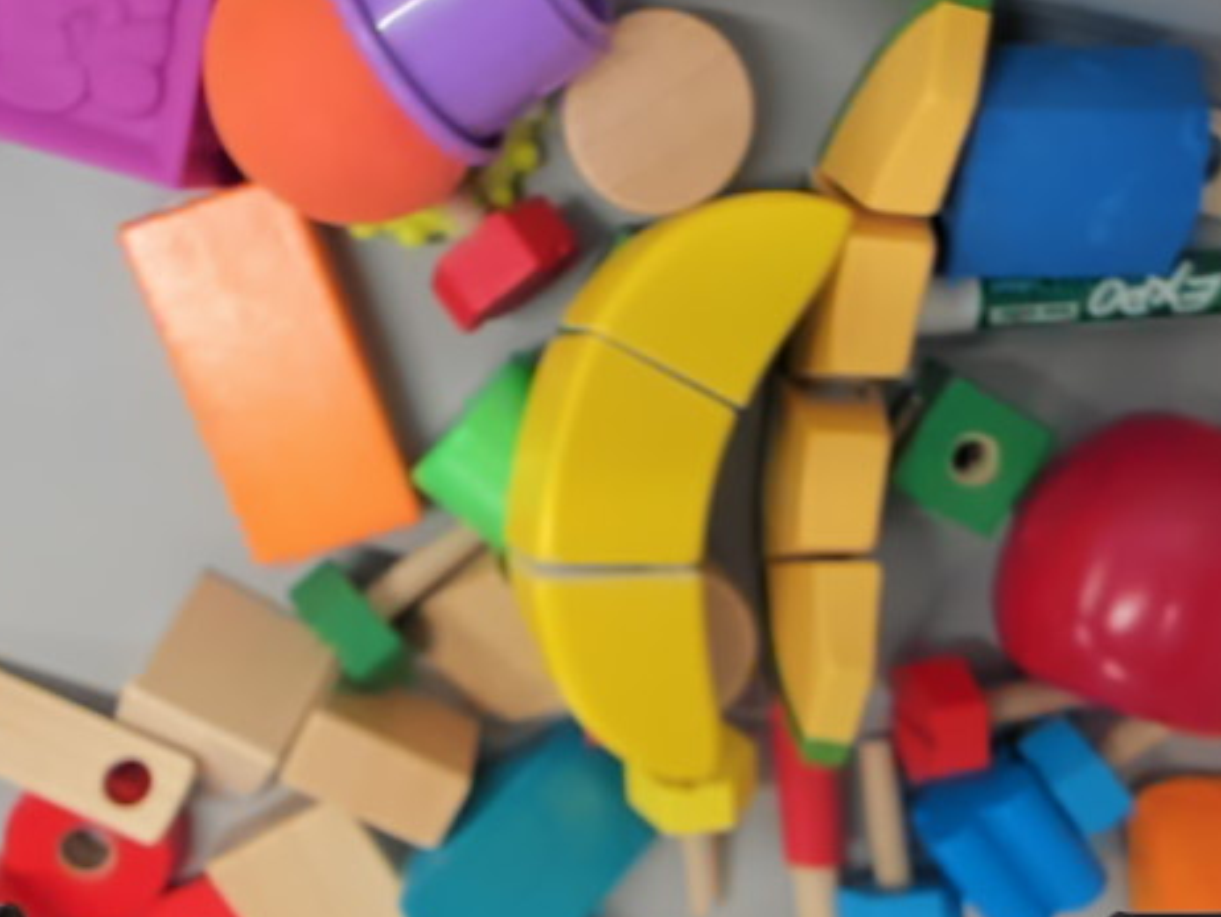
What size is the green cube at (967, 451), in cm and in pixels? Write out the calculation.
Physical size ≈ 3.0 cm
Edges: (934, 510), (997, 400)
Size in the image = √((997 − 934)² + (510 − 400)²) = 127 px
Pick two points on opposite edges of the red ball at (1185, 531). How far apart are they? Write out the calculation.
Physical size ≈ 6.7 cm
Edges: (1126, 711), (1220, 430)
Size in the image = √((1220 − 1126)² + (711 − 430)²) = 296 px
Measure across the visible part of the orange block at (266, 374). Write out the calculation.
Physical size ≈ 4.4 cm
Edges: (192, 405), (358, 337)
Size in the image = √((358 − 192)² + (405 − 337)²) = 179 px
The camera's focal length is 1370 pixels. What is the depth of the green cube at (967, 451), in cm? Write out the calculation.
Depth = focal length × physical size / size in the image = 1370 × 3.0 / 127 = 32.4 cm
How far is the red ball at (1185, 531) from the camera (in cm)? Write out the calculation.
Depth = focal length × physical size / size in the image = 1370 × 6.7 / 296 = 31.0 cm
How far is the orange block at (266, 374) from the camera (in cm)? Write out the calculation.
Depth = focal length × physical size / size in the image = 1370 × 4.4 / 179 = 33.7 cm
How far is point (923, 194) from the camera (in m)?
0.30
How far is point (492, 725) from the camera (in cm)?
38.9
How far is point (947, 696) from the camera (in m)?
0.35
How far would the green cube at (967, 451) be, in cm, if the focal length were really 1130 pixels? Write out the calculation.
Depth = focal length × physical size / size in the image = 1130 × 3.0 / 127 = 26.7 cm
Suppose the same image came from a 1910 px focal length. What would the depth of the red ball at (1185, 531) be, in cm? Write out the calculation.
Depth = focal length × physical size / size in the image = 1910 × 6.7 / 296 = 43.2 cm
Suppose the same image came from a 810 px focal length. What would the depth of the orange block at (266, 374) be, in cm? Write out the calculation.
Depth = focal length × physical size / size in the image = 810 × 4.4 / 179 = 19.9 cm
